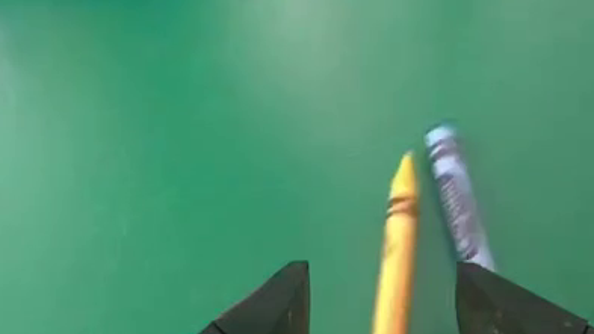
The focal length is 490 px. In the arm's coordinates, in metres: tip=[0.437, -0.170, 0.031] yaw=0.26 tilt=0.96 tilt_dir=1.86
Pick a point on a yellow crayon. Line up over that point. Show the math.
Yellow crayon: at (389, 301)
Spot straight below the gripper: (382, 316)
Gap right in the image ≈ 0.002 m
Gap up in the image ≈ 0.004 m
Image right, in the arm's axes = (cos(yaw), sin(yaw)) = (cos(0.26), sin(0.26)) = (0.966, 0.257)
Image up, in the arm's axes = (-sin(yaw), cos(yaw)) = (-0.257, 0.966)
Move = gap right × image right + gap up × image up = 0.002 × (0.966, 0.257) + 0.004 × (-0.257, 0.966) = (0.001, 0.004) m
Target = tip + move = (0.437, -0.170) + (0.001, 0.004) = (0.438, -0.166) m
Distance to move = √(0.001² + 0.004²) = 0.004 m
Lined up already (within 0.02 m)? 0.004 < 0.02, so yes
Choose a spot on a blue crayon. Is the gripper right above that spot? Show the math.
Blue crayon: at (457, 201)
Spot straight below the gripper: (382, 316)
Gap right in the image ≈ 0.024 m
Gap up in the image ≈ 0.034 m
Image right, in the arm's axes = (cos(yaw), sin(yaw)) = (cos(0.26), sin(0.26)) = (0.966, 0.257)
Image up, in the arm's axes = (-sin(yaw), cos(yaw)) = (-0.257, 0.966)
Move = gap right × image right + gap up × image up = 0.024 × (0.966, 0.257) + 0.034 × (-0.257, 0.966) = (0.014, 0.039) m
Target = tip + move = (0.437, -0.170) + (0.014, 0.039) = (0.451, -0.131) m
Distance to move = √(0.014² + 0.039²) = 0.041 m
Lined up (within 0.02 m)? 0.041 ≥ 0.02, so no
